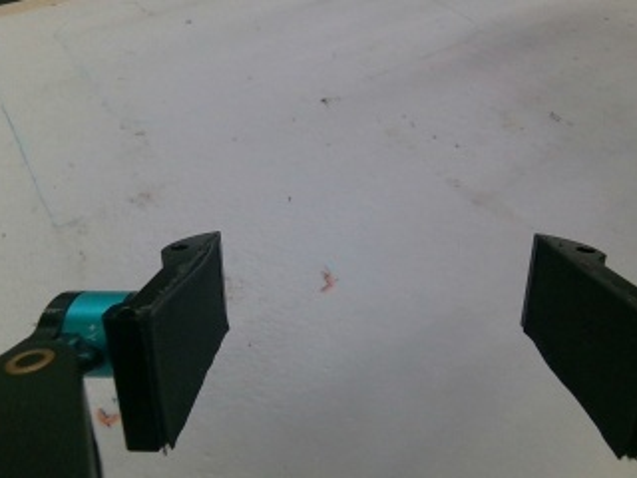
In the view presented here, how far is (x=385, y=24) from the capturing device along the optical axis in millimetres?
379

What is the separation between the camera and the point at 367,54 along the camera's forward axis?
341 mm

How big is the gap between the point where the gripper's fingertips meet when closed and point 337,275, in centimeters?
8.5

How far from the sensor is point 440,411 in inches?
6.17

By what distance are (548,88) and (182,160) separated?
0.854 feet

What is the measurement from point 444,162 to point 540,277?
0.165 metres

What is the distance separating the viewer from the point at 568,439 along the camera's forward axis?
14.9cm

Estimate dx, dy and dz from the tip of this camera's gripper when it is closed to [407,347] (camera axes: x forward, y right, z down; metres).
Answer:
(0.060, 0.022, 0.036)

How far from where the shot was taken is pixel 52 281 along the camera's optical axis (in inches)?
7.71

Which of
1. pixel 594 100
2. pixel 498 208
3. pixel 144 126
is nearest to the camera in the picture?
pixel 498 208

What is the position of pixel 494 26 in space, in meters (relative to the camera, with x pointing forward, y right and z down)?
(0.379, 0.158, -0.190)

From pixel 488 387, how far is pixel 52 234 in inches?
8.29

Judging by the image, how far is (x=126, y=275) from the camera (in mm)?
198

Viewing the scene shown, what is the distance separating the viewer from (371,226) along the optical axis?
217mm

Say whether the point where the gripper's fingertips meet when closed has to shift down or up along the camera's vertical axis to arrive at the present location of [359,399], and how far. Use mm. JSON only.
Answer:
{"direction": "down", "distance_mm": 52}

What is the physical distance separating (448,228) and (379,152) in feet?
0.225

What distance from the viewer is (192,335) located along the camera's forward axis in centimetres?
8.3

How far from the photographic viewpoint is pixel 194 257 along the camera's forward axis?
3.49 inches

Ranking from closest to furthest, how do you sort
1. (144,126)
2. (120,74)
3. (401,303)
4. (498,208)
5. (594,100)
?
1. (401,303)
2. (498,208)
3. (144,126)
4. (594,100)
5. (120,74)

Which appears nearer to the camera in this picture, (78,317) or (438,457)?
(78,317)

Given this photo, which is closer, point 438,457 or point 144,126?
point 438,457

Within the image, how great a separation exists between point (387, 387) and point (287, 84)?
22.7 centimetres

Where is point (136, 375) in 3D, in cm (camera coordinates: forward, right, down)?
(7.0, -2.9, 2.2)

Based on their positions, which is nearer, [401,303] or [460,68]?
[401,303]

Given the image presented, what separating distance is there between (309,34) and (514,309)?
11.25 inches

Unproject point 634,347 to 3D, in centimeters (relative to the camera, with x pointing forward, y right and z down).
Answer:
(6.9, 5.2, 1.8)

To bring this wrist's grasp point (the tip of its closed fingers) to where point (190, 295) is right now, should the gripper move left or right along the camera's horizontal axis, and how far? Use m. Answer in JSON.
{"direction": "left", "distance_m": 0.038}
